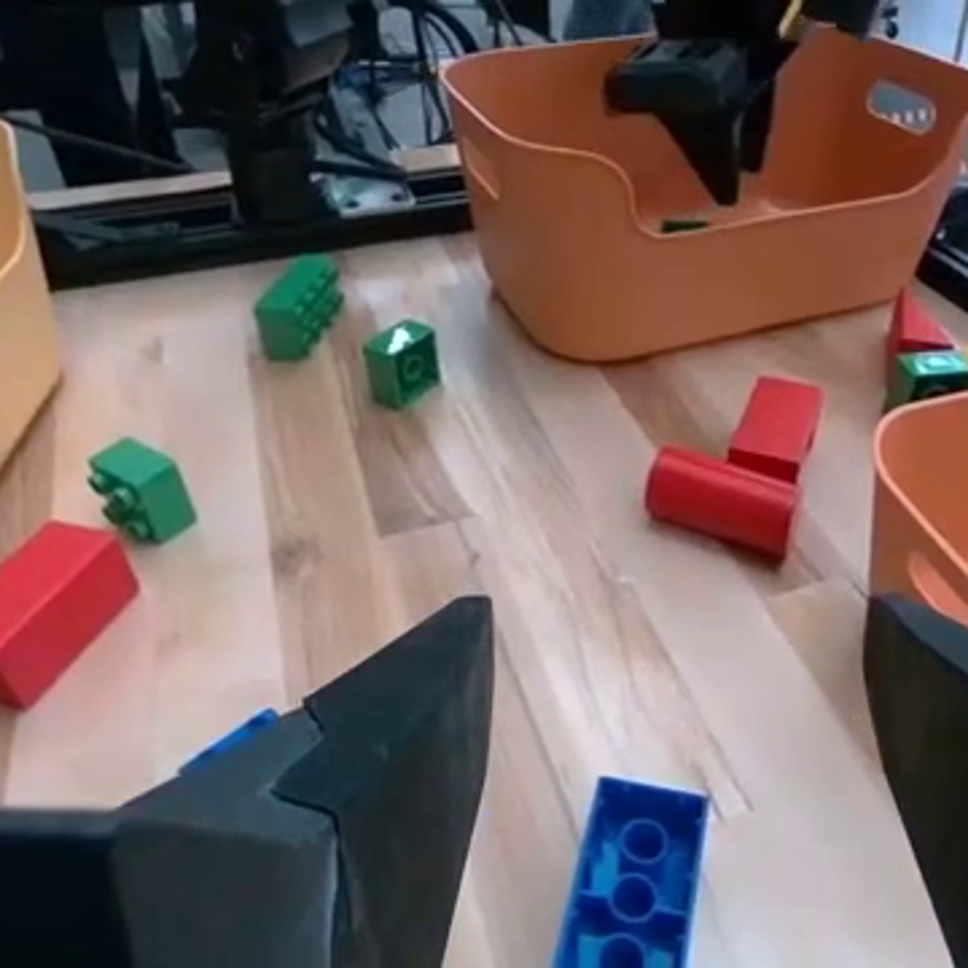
Input: When rendering a z-buffer whose values increase with distance from the camera, which has the smaller value, the blue brick at column 627, row 880 or the red cylinder at column 721, row 504?
Output: the blue brick
Input: If the red cylinder at column 721, row 504 drifted to the left in the image, would it gain clearance from the red brick at column 36, row 611?
Output: no
Input: If this photo were printed on clear film and viewed from the front, would the red brick at column 36, row 611 be on the right or left of the red cylinder at column 721, row 504?
Output: left
Input: Does the red cylinder at column 721, row 504 fall short of being as far from the camera as the blue brick at column 627, row 880?
Output: no
